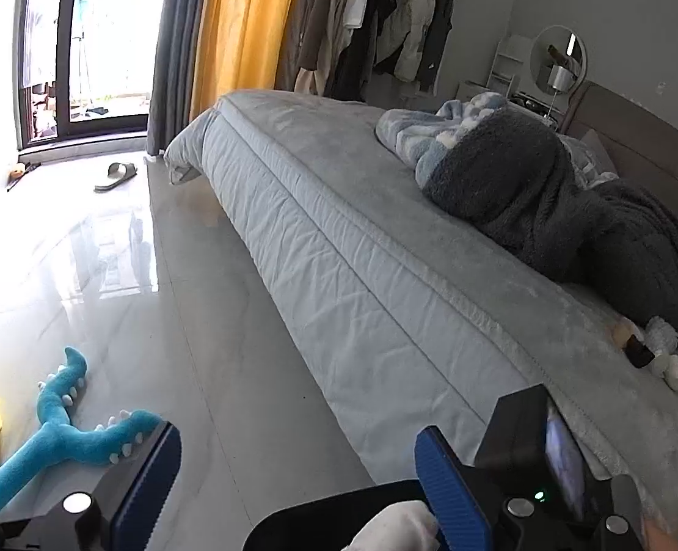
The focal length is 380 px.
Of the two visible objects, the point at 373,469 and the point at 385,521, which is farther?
the point at 373,469

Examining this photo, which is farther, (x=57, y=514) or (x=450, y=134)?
(x=450, y=134)

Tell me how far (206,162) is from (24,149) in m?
1.39

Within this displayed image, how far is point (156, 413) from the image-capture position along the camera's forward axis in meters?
0.60

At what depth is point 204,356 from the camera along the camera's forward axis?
0.74m

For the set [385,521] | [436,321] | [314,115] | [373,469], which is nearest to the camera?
[385,521]

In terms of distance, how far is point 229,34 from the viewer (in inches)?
56.38

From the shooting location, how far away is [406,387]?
36.4 cm

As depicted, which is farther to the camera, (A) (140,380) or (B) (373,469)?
(A) (140,380)

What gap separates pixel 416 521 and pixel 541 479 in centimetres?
11.5

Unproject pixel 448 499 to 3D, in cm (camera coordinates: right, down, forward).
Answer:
(3.0, 5.6, 8.2)

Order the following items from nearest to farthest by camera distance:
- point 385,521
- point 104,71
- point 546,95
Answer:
point 385,521 < point 104,71 < point 546,95

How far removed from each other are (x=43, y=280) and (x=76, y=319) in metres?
0.22

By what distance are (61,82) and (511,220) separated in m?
2.12

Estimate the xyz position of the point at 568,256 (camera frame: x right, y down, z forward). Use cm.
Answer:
(27.3, -3.2, 38.8)

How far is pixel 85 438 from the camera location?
467 mm

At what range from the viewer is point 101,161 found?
1.49m

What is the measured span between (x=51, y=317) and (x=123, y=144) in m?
1.28

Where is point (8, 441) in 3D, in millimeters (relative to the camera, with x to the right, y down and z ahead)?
(-595, 278, 431)

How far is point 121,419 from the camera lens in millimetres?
529

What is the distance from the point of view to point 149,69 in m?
1.66

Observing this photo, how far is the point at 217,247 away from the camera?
1086mm

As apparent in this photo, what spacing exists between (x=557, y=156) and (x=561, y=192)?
5.7 cm
